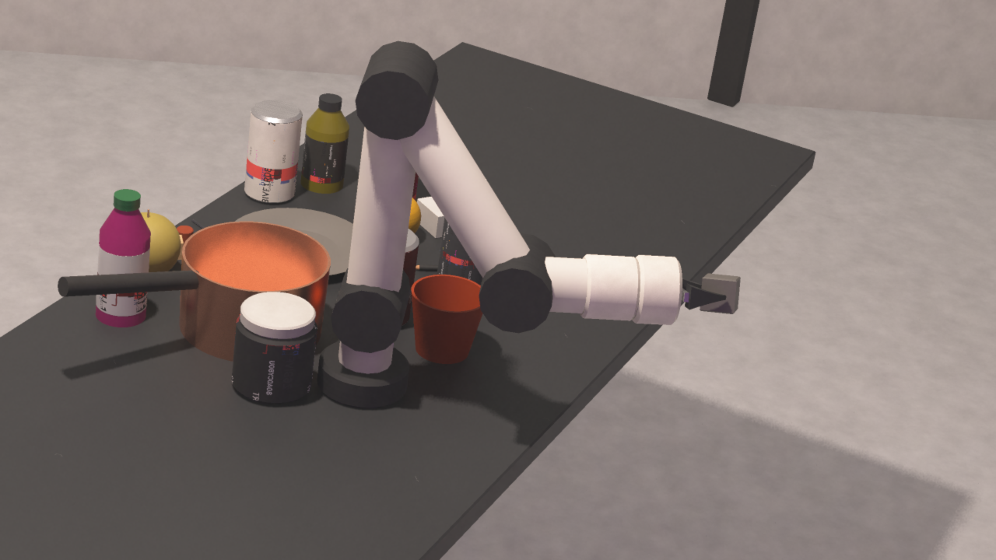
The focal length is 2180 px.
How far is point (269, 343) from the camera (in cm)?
236.3
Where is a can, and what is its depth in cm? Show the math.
Position in the image: (273, 152)
Edges: (269, 203), (277, 101)
Size in pixels = sqrt((277 - 269)**2 + (203 - 101)**2) = 102 px
Real size ~ 13.2 cm
Depth = focal length * real size / size in pixels = 2180 * 13.2 / 102 = 282.1 cm
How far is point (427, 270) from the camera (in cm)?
272.2
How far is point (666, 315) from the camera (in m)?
2.33
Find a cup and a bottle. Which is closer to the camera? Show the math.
Cup: pixel (445, 317), depth ~ 248.8 cm
Bottle: pixel (325, 147), depth ~ 284.4 cm
Comparison: 248.8 < 284.4
Answer: cup
